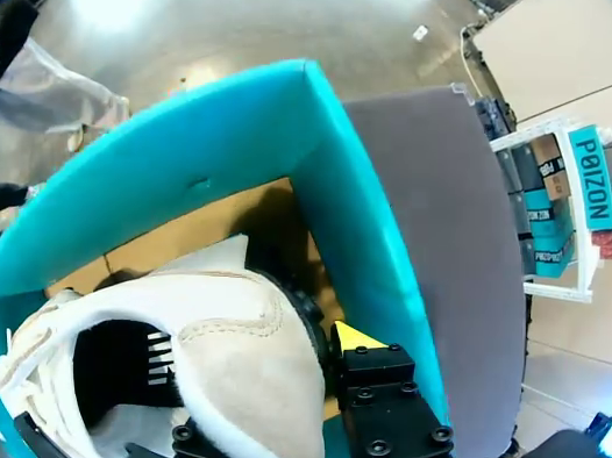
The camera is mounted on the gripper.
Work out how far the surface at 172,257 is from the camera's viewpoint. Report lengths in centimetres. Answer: 20.6 centimetres.
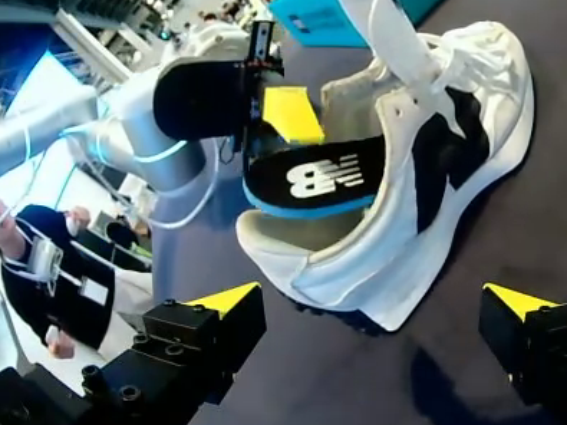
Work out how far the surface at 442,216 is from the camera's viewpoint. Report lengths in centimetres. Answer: 17.6 centimetres.
